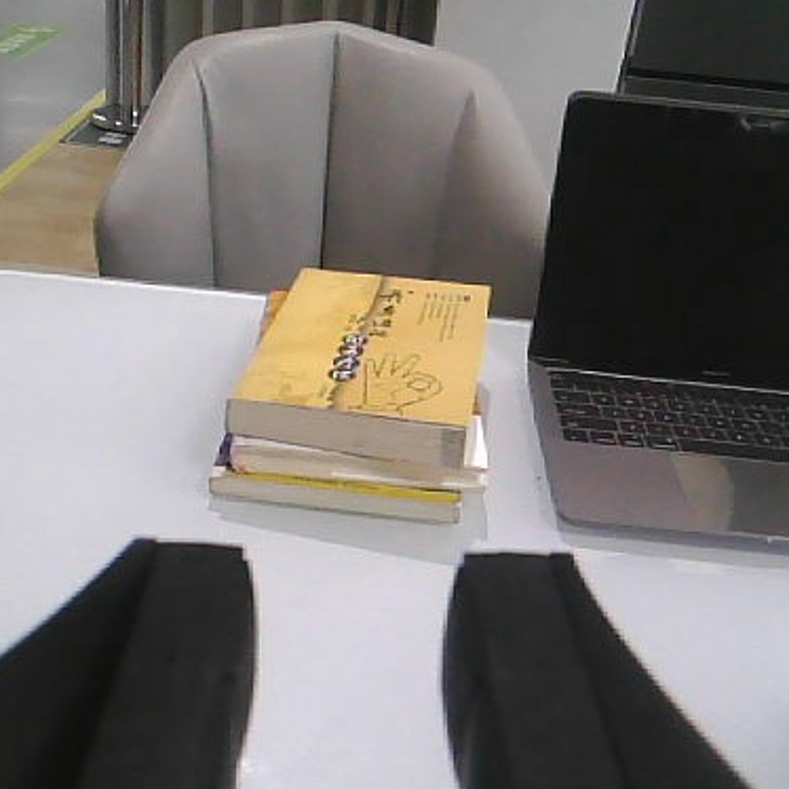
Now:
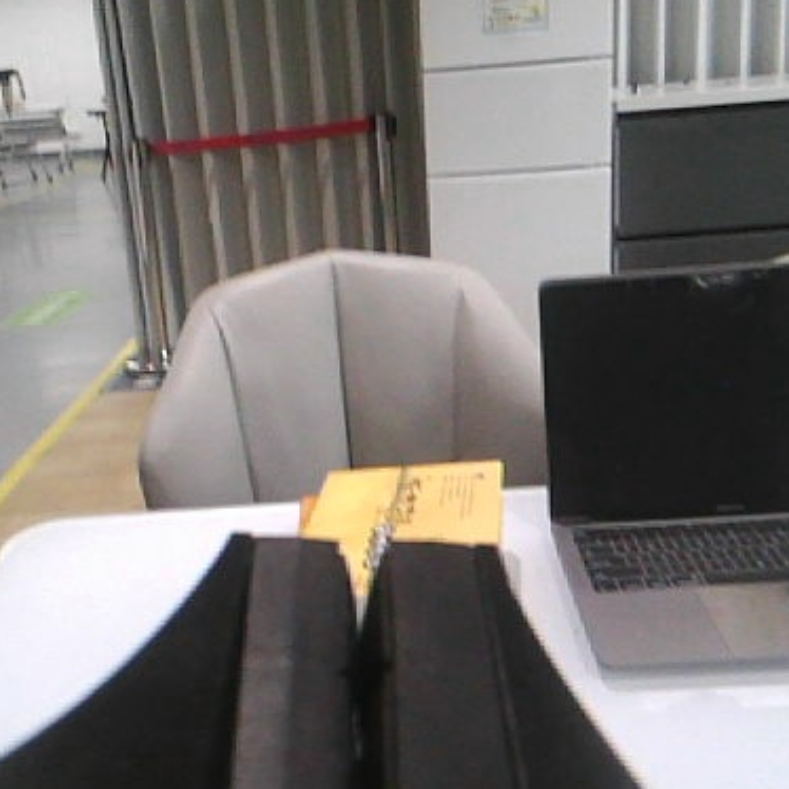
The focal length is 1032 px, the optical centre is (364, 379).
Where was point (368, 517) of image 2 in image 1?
[340, 323]
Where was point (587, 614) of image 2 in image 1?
[552, 462]
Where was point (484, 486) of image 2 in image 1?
[468, 310]
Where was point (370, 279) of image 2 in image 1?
[374, 61]
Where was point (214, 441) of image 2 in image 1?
[179, 213]
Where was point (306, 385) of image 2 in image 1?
[288, 168]
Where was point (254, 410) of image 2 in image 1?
[227, 186]
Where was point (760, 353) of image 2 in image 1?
out of view
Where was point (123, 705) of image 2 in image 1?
on the gripper
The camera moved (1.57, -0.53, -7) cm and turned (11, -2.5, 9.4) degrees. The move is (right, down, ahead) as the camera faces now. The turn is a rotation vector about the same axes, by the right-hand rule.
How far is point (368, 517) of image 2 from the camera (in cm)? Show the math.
In image 1: (340, 323)
Lens distortion: small
Without the rotation = (340, 323) rotated by (-11, 2.5, -9.4) degrees = (392, 522)
Disparity in x = 392 − 368 = 24 px
Pixels from centre = 392 − 364 = 28 px
Depth = (focal length × move right − pixels from centre × move ahead) / disparity = (1032 × 1.57 − 28 × (-7)) / 24 = (1620.24 − (-196)) / 24 = 1816.24 / 24 = 75.7 cm
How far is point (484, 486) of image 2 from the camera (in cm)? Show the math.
In image 1: (468, 310)
Lens distortion: small
Without the rotation = (468, 310) rotated by (-11, 2.5, -9.4) degrees = (518, 488)
Disparity in x = 518 − 484 = 34 px
Pixels from centre = 518 − 364 = 154 px
Depth = (focal length × move right − pixels from centre × move ahead) / disparity = (1032 × 1.57 − 154 × (-7)) / 34 = (1620.24 − (-1078)) / 34 = 2698.24 / 34 = 79.4 cm
